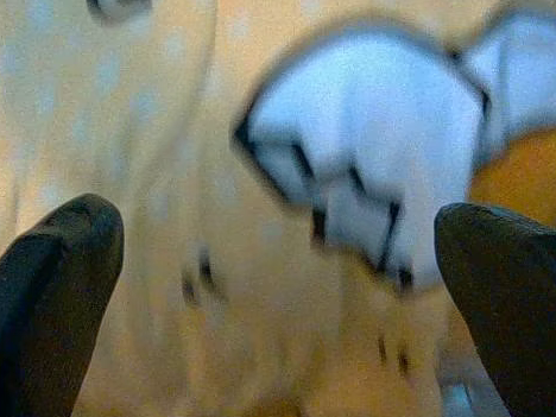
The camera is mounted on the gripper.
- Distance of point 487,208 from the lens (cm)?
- It's 10.0 centimetres away.
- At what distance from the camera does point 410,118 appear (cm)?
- 18.4 centimetres from the camera.
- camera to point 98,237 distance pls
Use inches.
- I'd estimate 3.5 inches.
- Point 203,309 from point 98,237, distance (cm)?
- 12.8 centimetres
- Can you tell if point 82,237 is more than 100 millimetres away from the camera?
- No.
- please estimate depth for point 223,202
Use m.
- 0.190 metres, roughly.
